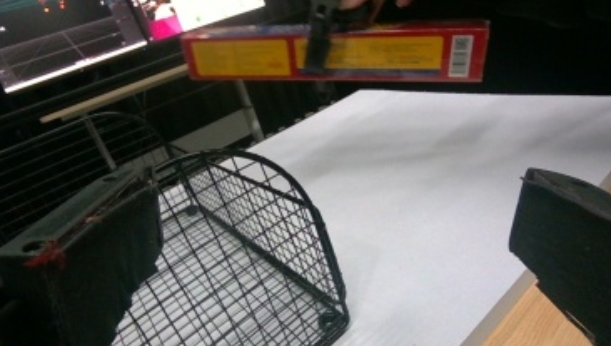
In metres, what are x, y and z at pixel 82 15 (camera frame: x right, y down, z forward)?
(-0.959, -0.676, 1.529)

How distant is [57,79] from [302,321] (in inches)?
69.86

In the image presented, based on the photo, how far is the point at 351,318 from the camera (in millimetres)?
270

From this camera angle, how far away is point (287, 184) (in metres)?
0.494

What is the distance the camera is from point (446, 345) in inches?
9.07

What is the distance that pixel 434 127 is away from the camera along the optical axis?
0.520 meters

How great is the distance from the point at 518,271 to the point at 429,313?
0.239 feet

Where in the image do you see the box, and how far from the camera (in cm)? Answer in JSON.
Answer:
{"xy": [336, 52], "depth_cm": 38.5}

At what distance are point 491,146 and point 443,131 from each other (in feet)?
0.271

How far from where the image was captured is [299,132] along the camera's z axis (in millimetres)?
668

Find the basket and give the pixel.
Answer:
(241, 251)

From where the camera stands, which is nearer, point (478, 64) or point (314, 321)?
point (314, 321)

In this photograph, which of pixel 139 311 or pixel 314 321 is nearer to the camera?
pixel 314 321

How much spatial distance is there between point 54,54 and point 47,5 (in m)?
0.192

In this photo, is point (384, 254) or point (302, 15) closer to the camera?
point (384, 254)

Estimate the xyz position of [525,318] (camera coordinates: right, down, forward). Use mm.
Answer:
(142, 94, 235)

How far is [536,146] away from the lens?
400mm

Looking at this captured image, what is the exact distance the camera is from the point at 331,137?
60.0 centimetres

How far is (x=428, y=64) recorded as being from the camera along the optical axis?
36.6cm
